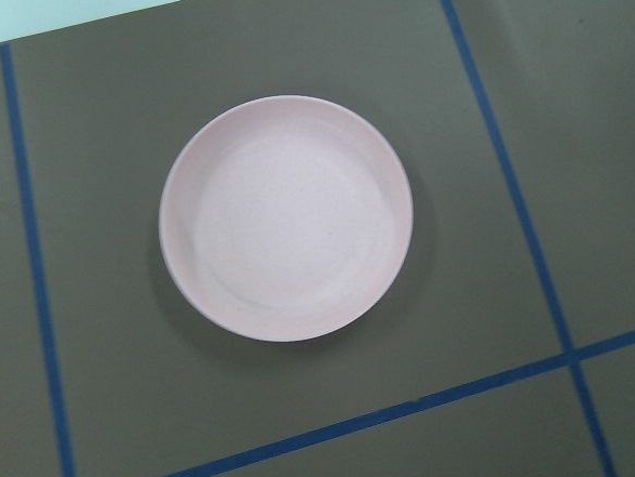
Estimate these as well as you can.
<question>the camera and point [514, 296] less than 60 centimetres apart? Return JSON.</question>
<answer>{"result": true}</answer>
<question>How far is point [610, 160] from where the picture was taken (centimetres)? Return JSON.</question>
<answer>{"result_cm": 45.4}</answer>
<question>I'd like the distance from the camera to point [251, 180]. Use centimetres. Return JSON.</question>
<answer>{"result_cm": 43.1}</answer>
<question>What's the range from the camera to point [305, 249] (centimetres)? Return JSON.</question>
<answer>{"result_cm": 42.3}</answer>
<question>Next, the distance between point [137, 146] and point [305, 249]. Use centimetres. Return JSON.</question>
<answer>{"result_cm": 17.6}</answer>
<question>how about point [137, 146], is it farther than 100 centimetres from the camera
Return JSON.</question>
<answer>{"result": false}</answer>
